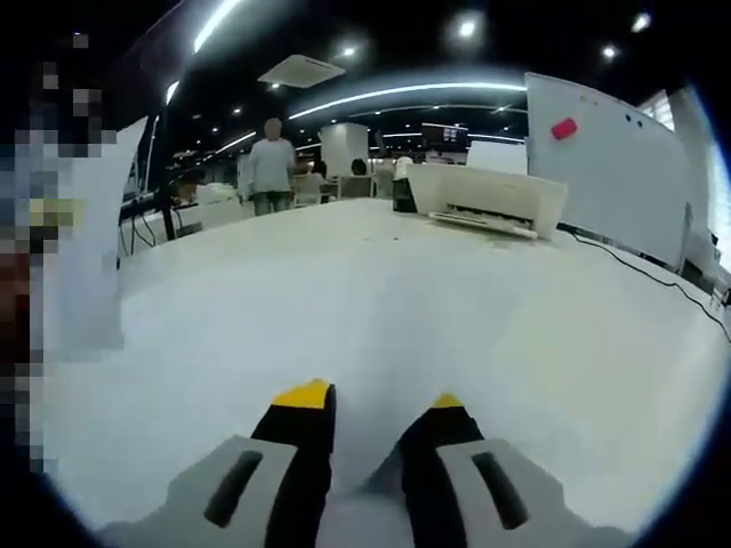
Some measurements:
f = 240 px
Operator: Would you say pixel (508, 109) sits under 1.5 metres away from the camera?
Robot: no
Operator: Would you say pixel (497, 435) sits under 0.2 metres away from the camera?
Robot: yes
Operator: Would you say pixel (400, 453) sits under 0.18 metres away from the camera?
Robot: yes
